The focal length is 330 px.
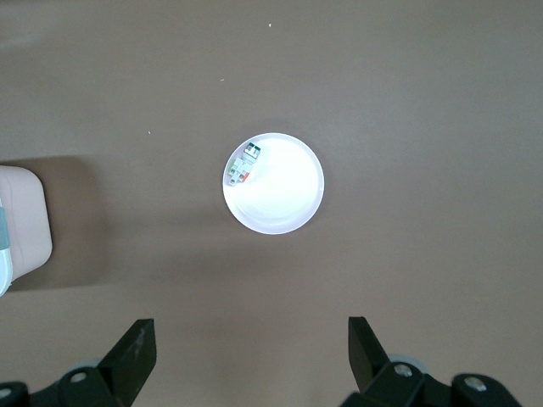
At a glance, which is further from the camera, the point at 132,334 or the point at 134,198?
the point at 134,198

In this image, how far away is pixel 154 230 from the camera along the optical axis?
632 millimetres

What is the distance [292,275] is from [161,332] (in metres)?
0.288

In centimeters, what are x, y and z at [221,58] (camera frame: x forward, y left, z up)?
(59.1, 9.3, 26.6)

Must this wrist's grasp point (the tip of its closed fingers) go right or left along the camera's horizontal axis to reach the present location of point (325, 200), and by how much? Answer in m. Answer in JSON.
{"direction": "right", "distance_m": 0.108}

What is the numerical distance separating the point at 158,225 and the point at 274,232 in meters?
0.225

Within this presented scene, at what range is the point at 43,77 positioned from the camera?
0.607 m

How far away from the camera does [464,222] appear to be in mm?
607

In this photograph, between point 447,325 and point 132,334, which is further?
point 447,325

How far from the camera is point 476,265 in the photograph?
615 mm

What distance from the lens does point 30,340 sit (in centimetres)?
66.6

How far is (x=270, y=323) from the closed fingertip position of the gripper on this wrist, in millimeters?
510

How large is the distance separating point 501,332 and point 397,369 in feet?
2.251

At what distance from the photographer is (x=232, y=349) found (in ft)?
2.140

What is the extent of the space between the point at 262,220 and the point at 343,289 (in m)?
0.204

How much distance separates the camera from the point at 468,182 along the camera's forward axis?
59.9 cm

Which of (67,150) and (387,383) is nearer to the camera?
(387,383)

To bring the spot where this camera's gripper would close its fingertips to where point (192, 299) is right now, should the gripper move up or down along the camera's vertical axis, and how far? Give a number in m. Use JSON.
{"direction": "down", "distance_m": 0.127}

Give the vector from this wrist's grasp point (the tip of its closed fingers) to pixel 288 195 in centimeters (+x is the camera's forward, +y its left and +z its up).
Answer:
(44.9, -4.0, 7.7)

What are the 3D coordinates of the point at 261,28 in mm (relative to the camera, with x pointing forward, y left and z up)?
(583, 21, 315)

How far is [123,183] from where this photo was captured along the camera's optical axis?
0.624 metres

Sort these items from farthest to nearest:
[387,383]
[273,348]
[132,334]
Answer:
[273,348]
[132,334]
[387,383]

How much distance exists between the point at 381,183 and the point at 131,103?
487 millimetres

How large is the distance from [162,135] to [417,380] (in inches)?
23.58

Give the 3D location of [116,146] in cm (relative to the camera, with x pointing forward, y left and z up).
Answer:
(61.7, 29.6, 11.1)

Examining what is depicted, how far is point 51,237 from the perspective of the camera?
0.640 m

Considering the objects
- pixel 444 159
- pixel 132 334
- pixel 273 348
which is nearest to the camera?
pixel 132 334
